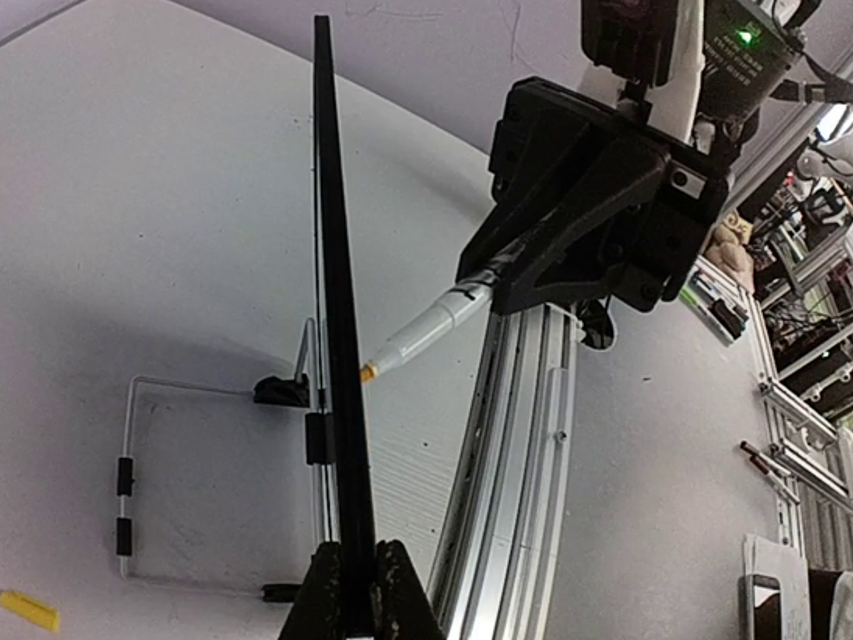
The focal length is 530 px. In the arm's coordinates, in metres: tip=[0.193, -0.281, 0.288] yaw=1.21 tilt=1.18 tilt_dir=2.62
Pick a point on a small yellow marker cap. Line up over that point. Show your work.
Small yellow marker cap: at (14, 601)
Going straight down, the gripper lands at: (216, 625)
Error right in the picture ≈ -0.137 m
Error up in the picture ≈ -0.013 m (as if seen from straight overhead; perspective puts the point's pixel above the landing spot)
Picture right, in the arm's axes = (cos(yaw), sin(yaw)) = (cos(1.21), sin(1.21)) = (0.353, 0.936)
Picture up, in the arm's axes = (-sin(yaw), cos(yaw)) = (-0.936, 0.353)
Move = error right × picture right + error up × picture up = -0.137 × (0.353, 0.936) + (-0.013) × (-0.936, 0.353) = (-0.036, -0.133) m
Target = tip + move = (0.193, -0.281) + (-0.036, -0.133) = (0.157, -0.414) m
Distance to move = √((-0.036)² + (-0.133)²) = 0.138 m
Lined up before moving (within 0.02 m)? 0.138 ≥ 0.02, so no
